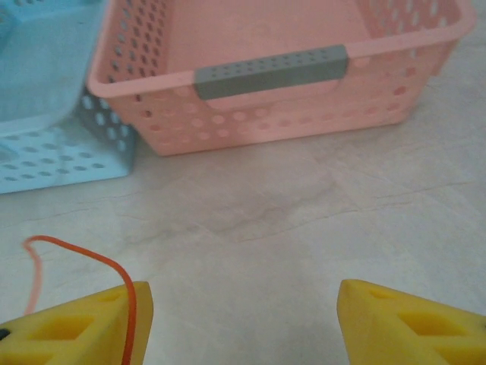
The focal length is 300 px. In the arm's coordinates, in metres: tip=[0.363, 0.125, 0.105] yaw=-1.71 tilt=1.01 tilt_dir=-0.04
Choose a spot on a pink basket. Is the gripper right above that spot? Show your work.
Pink basket: pixel (205, 74)
Where the gripper would land: (269, 325)
Error right in the picture ~ -0.021 m
Error up in the picture ~ 0.112 m
Picture right, in the arm's axes = (cos(yaw), sin(yaw)) = (cos(-1.71), sin(-1.71)) = (-0.139, -0.990)
Picture up, in the arm's axes = (-sin(yaw), cos(yaw)) = (0.990, -0.139)
Move = error right * picture right + error up * picture up = -0.021 * (-0.139, -0.990) + 0.112 * (0.990, -0.139) = (0.114, 0.005) m
New position = tip + move = (0.363, 0.125) + (0.114, 0.005) = (0.477, 0.130) m
Length of the move = sqrt(0.114**2 + 0.005**2) = 0.114 m
Lined up (within 0.02 m)? 0.114 >= 0.02, so no
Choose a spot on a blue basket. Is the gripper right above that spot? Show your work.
Blue basket: pixel (63, 137)
Where the gripper would land: (269, 325)
Error right in the picture ~ -0.118 m
Error up in the picture ~ 0.102 m
Picture right, in the arm's axes = (cos(yaw), sin(yaw)) = (cos(-1.71), sin(-1.71)) = (-0.139, -0.990)
Picture up, in the arm's axes = (-sin(yaw), cos(yaw)) = (0.990, -0.139)
Move = error right * picture right + error up * picture up = -0.118 * (-0.139, -0.990) + 0.102 * (0.990, -0.139) = (0.117, 0.103) m
New position = tip + move = (0.363, 0.125) + (0.117, 0.103) = (0.480, 0.228) m
Length of the move = sqrt(0.117**2 + 0.103**2) = 0.156 m
Lined up (within 0.02 m)? 0.156 >= 0.02, so no
